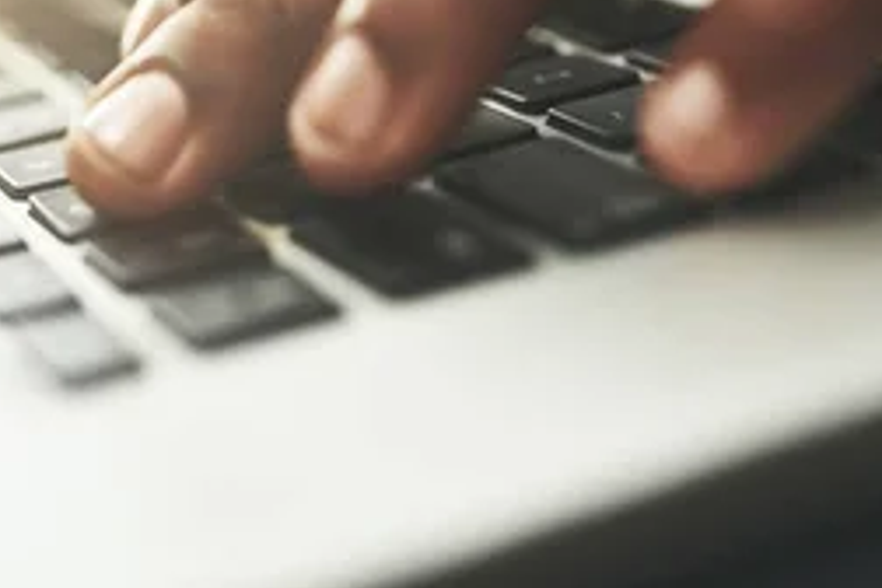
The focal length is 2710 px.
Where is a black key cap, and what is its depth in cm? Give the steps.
Location: (568, 194)
Edge pixels: (439, 173), (701, 211)
Size in the image = √((701 - 439)² + (211 - 173)²) = 265 px
Physical size ≈ 2.7 cm
Distance = focal length × physical size / size in the image = 2710 × 2.7 / 265 = 27.6 cm
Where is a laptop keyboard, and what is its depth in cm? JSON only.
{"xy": [271, 218], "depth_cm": 28.7}
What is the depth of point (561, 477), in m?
0.23
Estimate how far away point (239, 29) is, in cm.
30.9
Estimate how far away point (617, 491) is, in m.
0.23
